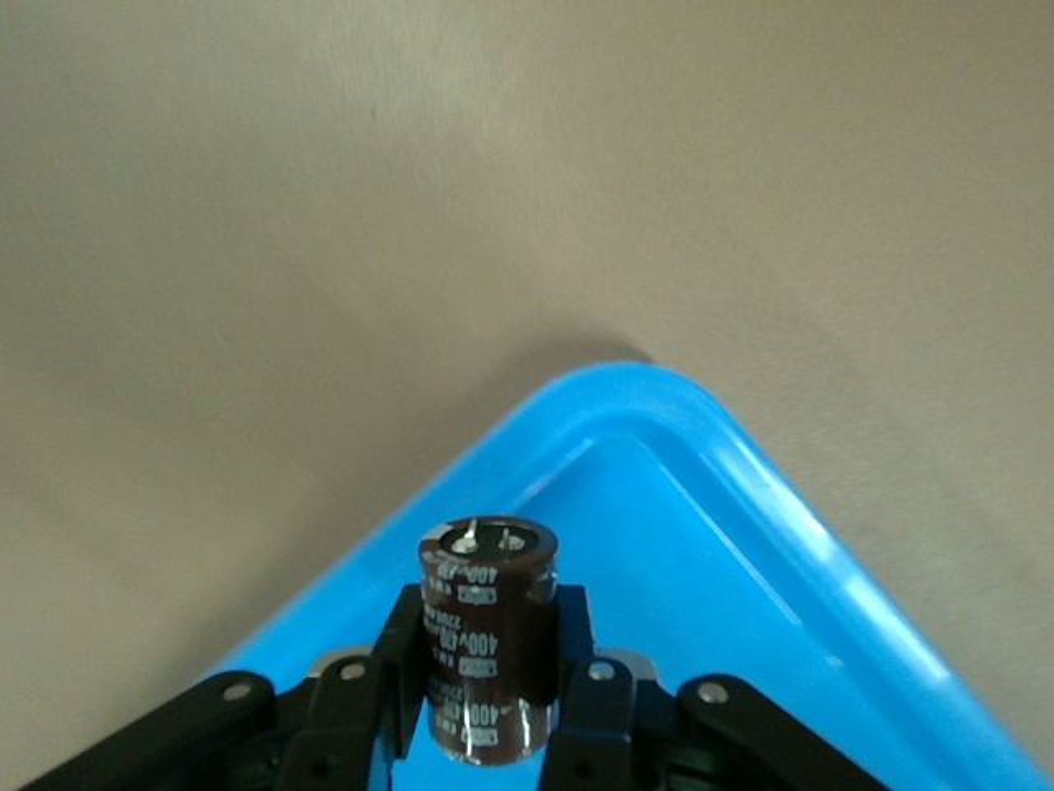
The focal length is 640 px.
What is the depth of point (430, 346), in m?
0.21
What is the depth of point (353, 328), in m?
0.21
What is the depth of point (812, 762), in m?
0.09
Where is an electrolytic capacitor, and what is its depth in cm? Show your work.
Pixel: (483, 636)
Opposite edges: (426, 641), (556, 640)
Apparent span = sqrt((556 - 426)**2 + (641 - 640)**2) = 130 px
Actual span ~ 2.7 cm
Depth = focal length * actual span / apparent span = 640 * 2.7 / 130 = 13.3 cm
